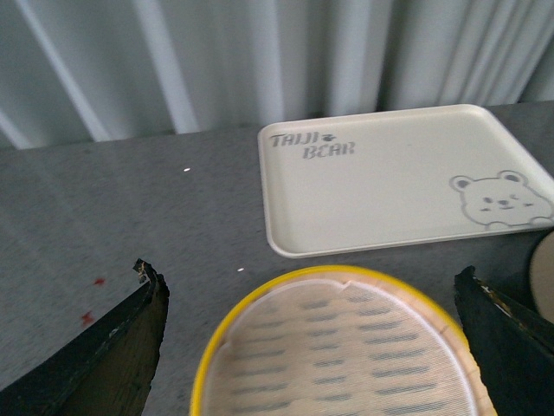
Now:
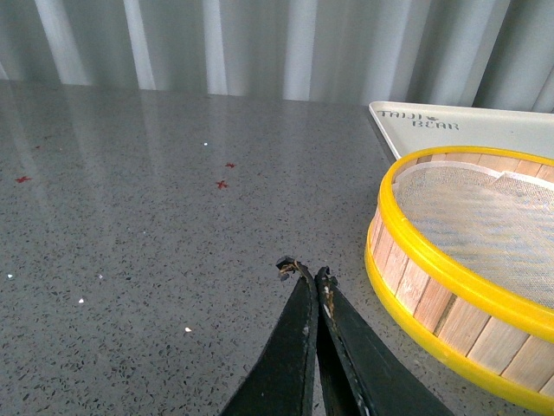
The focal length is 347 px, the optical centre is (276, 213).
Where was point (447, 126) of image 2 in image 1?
[342, 149]
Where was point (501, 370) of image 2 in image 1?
out of view
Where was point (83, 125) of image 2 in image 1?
out of view
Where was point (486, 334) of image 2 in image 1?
out of view
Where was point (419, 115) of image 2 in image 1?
[315, 135]
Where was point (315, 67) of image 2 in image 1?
[195, 99]
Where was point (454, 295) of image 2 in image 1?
out of view
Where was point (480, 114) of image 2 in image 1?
[381, 121]
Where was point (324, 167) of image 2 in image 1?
[194, 262]
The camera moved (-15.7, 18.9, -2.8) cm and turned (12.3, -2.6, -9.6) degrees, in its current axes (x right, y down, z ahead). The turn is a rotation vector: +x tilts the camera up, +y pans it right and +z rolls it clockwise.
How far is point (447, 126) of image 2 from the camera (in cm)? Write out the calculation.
Same point in image 1: (342, 149)
Lens distortion: small
Without the rotation = (342, 149) rotated by (-12.3, 2.6, 9.6) degrees = (361, 237)
Shift in y = 237 − 126 = 111 px
Pixels from centre = 237 − 213 = 24 px
Depth = (focal length × move down − pixels from centre × move ahead) ÷ shift = (347 × 18.9 − 24 × (-2.8)) ÷ 111 = (6558.3 − (-67.2)) ÷ 111 = 6625.5 ÷ 111 = 59.7 cm
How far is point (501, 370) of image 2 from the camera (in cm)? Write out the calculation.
Same point in image 1: out of view, so can't triangulate
Depth ≈ 19.3 cm
